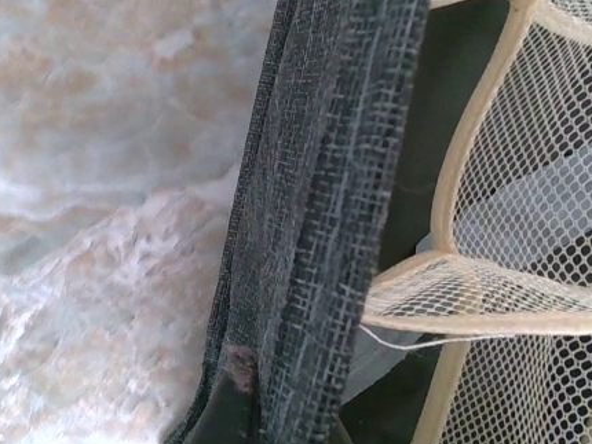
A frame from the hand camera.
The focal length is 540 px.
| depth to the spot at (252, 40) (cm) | 14.2 |
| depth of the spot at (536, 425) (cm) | 15.5 |
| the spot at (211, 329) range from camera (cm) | 14.8 |
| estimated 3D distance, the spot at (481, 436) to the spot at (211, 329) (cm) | 8.3 |
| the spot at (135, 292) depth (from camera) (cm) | 14.2 |
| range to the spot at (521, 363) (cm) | 15.8 |
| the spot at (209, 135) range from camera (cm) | 14.2 |
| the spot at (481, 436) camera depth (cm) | 16.0 |
